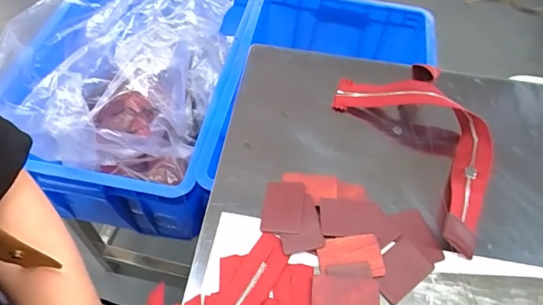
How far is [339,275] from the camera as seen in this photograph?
330 mm

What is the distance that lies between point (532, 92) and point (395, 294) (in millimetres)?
307

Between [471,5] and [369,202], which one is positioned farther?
[471,5]

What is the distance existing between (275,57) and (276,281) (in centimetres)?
26.6

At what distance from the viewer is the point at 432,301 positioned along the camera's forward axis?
32.9 centimetres

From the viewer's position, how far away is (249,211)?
0.366m

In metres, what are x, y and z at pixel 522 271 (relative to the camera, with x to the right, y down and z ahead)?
(0.212, 0.100, 0.347)

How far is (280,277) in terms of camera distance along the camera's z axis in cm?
32.9

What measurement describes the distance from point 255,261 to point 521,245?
23.5 centimetres

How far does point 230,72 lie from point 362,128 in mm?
342

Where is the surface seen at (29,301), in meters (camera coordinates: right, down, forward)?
(-0.187, 0.115, 0.319)

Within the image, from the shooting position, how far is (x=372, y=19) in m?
0.907

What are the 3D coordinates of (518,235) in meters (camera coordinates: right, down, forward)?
(0.222, 0.075, 0.369)

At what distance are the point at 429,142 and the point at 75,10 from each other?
21.89 inches

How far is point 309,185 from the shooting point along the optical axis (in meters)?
0.381

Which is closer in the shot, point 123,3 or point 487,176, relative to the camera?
point 487,176

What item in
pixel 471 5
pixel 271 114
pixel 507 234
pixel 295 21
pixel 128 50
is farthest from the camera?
pixel 471 5

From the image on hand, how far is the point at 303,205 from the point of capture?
370 mm

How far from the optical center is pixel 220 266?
0.336 metres

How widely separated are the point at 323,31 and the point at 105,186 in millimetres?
604

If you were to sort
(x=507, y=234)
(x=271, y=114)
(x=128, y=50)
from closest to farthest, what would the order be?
(x=507, y=234) < (x=271, y=114) < (x=128, y=50)

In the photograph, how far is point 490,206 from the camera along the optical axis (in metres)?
0.388

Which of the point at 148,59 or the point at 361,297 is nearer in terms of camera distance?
the point at 361,297
